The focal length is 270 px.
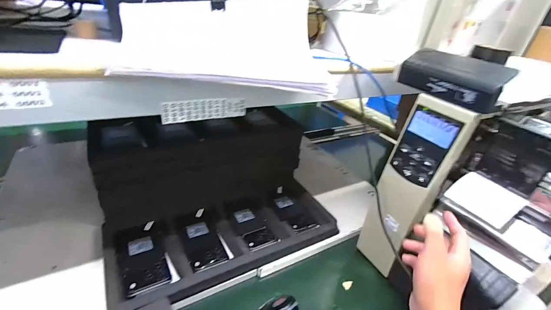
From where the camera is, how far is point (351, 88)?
48.7cm

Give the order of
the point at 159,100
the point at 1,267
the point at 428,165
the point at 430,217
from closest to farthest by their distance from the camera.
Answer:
1. the point at 159,100
2. the point at 430,217
3. the point at 428,165
4. the point at 1,267

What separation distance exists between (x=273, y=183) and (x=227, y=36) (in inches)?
16.02

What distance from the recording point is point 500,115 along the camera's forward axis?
419 mm

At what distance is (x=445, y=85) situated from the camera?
41.8 centimetres

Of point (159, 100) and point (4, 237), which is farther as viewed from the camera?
point (4, 237)

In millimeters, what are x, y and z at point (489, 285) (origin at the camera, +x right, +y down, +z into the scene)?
(334, 203, 418)

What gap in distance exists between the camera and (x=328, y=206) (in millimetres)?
730

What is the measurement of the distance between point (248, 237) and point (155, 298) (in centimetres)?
20.4

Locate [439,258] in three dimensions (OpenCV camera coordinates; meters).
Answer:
(0.212, 0.134, 0.346)

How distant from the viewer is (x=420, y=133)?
1.505 feet

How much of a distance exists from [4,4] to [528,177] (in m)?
1.089

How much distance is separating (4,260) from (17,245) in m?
0.031

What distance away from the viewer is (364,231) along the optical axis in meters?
0.605

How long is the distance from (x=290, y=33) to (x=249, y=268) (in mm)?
441

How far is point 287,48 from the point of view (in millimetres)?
469

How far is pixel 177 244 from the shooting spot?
54.9cm

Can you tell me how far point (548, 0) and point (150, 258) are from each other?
3.401 ft

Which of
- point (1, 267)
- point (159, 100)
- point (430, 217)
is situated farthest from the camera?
point (1, 267)

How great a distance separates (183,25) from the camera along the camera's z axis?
1.384ft

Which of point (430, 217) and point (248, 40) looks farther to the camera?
point (248, 40)

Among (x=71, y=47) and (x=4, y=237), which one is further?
(x=4, y=237)

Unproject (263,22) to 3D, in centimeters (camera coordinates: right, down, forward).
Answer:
(-1.9, -22.2, 44.9)
